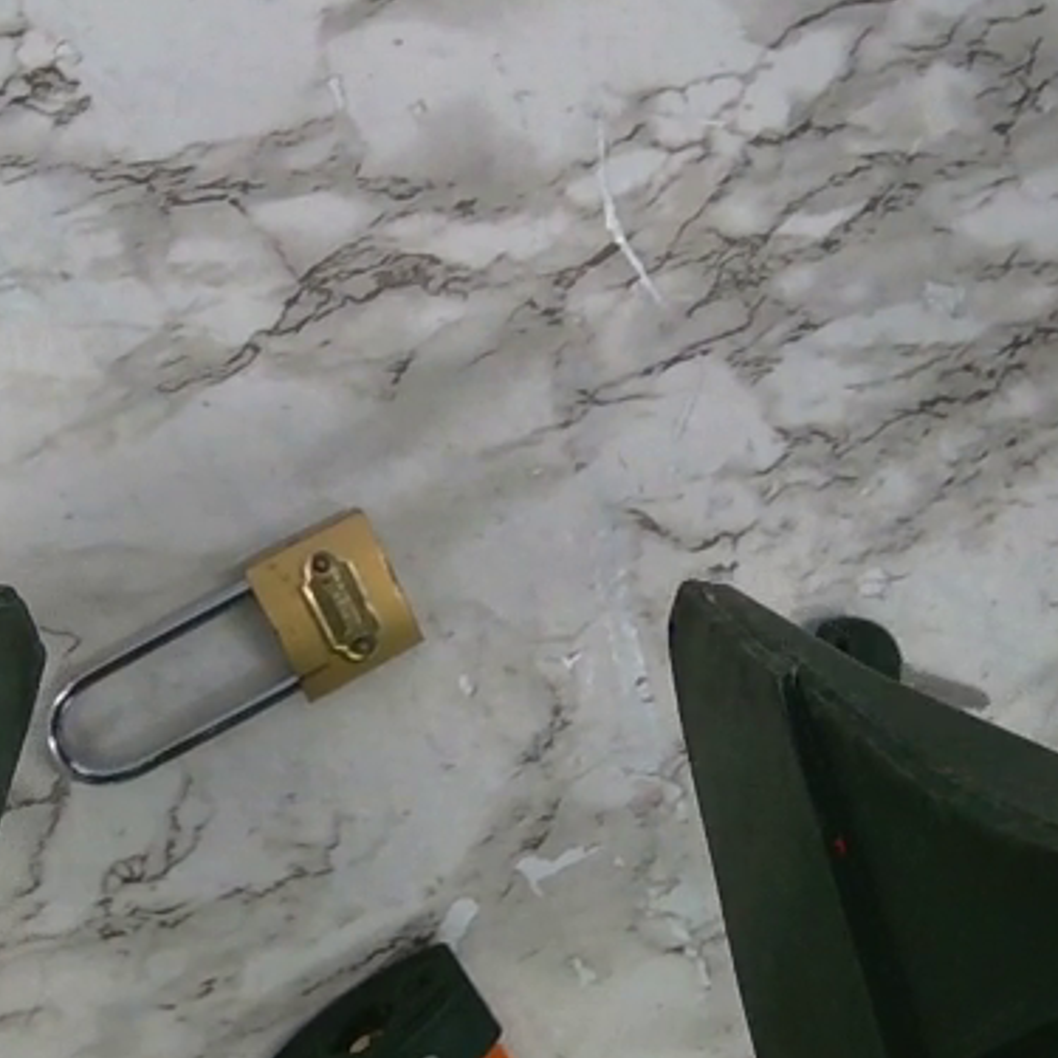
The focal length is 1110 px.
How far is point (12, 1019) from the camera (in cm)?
21.3
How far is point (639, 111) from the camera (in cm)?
23.8
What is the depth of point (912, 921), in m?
0.081
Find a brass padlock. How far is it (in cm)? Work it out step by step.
Location: (334, 605)
Endpoints: (49, 746), (392, 575)
Size in the image = sqrt((392 - 49)^2 + (746 - 575)^2) = 383 px
Real size ≈ 7.4 cm
Depth = focal length * real size / size in the image = 1110 * 7.4 / 383 = 21.4 cm
